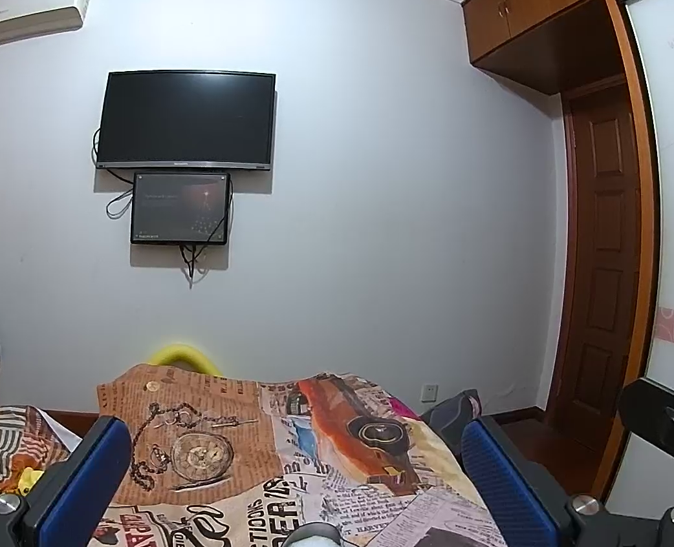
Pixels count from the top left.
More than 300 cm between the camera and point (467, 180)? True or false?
false
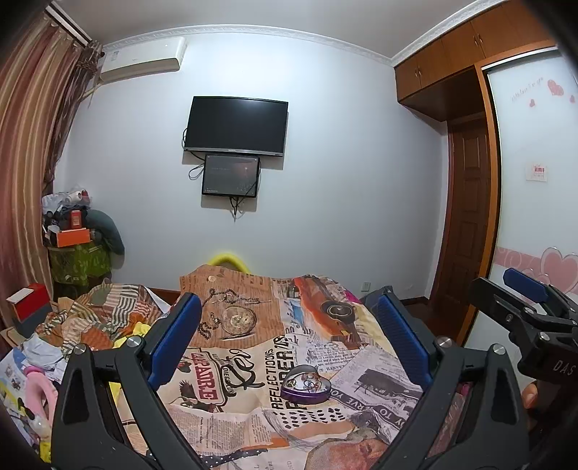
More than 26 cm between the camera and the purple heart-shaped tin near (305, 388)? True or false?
true
